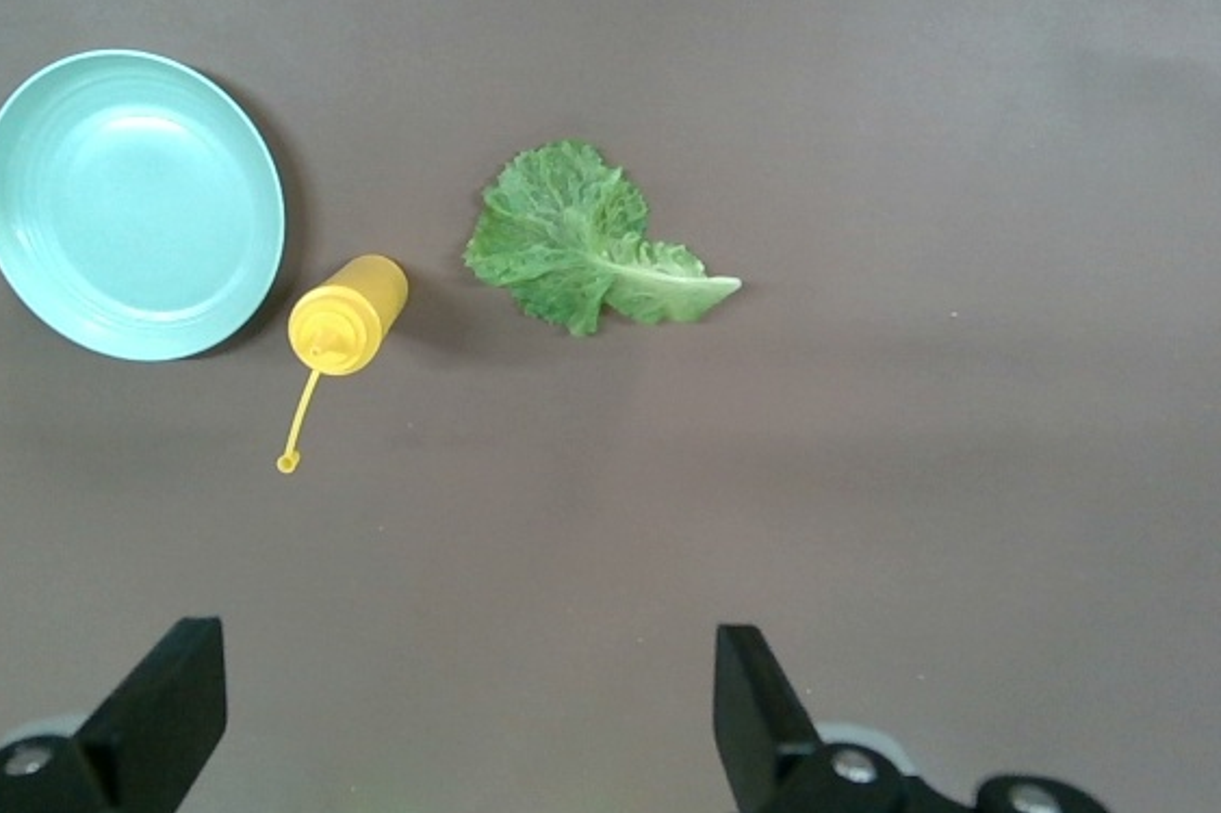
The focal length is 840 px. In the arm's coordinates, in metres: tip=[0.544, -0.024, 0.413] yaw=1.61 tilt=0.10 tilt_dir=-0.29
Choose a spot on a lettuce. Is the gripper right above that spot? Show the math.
Lettuce: pixel (582, 237)
Where the gripper would land: (528, 299)
Offset right in the image ≈ 0.035 m
Offset up in the image ≈ 0.043 m
Image right, in the arm's axes = (cos(yaw), sin(yaw)) = (cos(1.61), sin(1.61)) = (-0.039, 0.999)
Image up, in the arm's axes = (-sin(yaw), cos(yaw)) = (-0.999, -0.039)
Move = offset right · image right + offset up · image up = 0.035 · (-0.039, 0.999) + 0.043 · (-0.999, -0.039) = (-0.044, 0.033) m
Target = tip + move = (0.544, -0.024) + (-0.044, 0.033) = (0.500, 0.009) m
Length of the move = √((-0.044)² + 0.033²) = 0.055 m
Lined up (within 0.02 m)? 0.055 ≥ 0.02, so no
